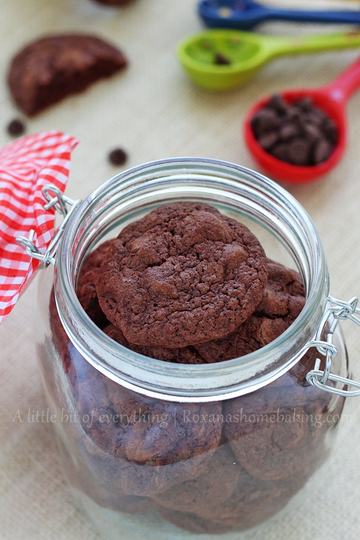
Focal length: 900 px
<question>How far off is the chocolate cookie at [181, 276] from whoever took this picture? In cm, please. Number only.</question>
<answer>30.8</answer>
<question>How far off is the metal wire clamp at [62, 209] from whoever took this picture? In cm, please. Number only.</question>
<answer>34.6</answer>
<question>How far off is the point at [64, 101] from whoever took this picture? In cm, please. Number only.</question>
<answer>51.3</answer>
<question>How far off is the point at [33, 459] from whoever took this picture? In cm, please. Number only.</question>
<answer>38.4</answer>
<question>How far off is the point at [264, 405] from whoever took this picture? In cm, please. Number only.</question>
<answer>31.3</answer>
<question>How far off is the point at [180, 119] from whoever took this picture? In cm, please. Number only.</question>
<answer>50.6</answer>
